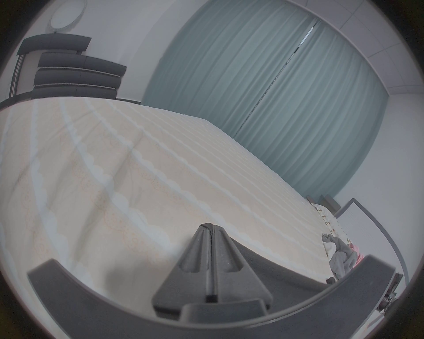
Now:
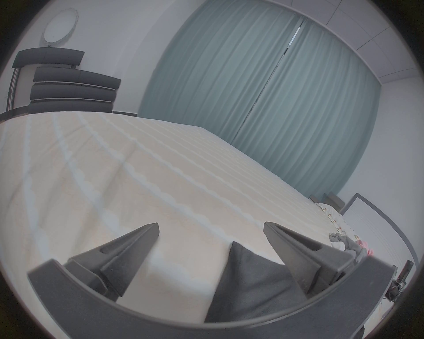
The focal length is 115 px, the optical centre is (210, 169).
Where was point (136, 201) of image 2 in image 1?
[144, 186]
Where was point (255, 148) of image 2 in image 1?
[257, 144]
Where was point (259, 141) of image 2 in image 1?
[262, 137]
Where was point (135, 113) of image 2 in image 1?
[139, 101]
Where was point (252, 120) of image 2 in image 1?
[257, 116]
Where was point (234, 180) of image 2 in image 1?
[235, 173]
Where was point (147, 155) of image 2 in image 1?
[154, 143]
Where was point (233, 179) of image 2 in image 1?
[234, 172]
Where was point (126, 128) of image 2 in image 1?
[133, 116]
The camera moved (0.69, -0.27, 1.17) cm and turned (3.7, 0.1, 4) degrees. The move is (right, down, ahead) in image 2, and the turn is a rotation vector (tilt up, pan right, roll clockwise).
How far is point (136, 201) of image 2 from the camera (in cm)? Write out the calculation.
Match in image 1: (144, 186)
Lens distortion: too large to triangulate
Estimated depth ≈ 12.6 cm
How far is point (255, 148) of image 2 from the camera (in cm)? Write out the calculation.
Match in image 1: (257, 144)
Lens distortion: small
Without the rotation = (257, 144) rotated by (-3.7, -0.1, -4) degrees = (255, 149)
Parallax in y = 149 - 148 = 1 px, too small to triangulate
Estimated depth ≈ 129.2 cm
